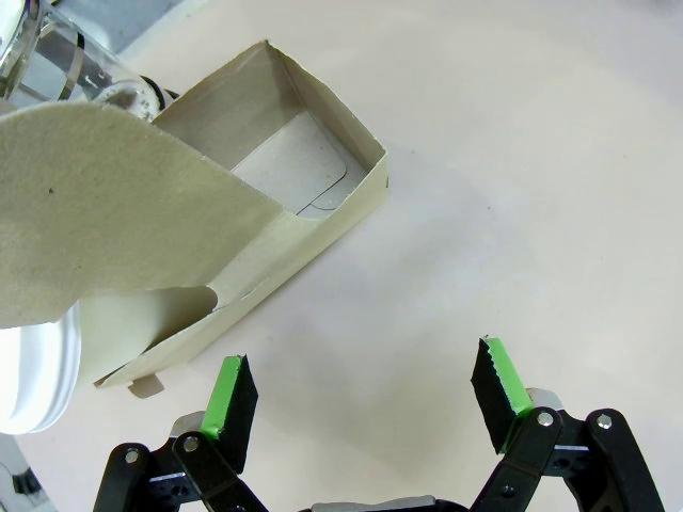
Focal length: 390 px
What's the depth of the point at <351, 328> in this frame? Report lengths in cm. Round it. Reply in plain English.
The camera's distance to the point at <351, 328> comes out to 24 cm.
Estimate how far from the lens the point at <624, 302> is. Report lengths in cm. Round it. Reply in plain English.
The point at <624, 302> appears at a camera distance of 21 cm.
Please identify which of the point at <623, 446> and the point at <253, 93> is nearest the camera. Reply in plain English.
Between the point at <623, 446> and the point at <253, 93>, the one closer to the camera is the point at <623, 446>.
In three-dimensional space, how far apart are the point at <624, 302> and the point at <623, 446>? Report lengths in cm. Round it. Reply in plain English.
The 3D distance between the point at <624, 302> and the point at <623, 446> comes to 19 cm.
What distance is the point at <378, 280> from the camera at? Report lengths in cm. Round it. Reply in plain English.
The camera is separated from the point at <378, 280> by 24 cm.
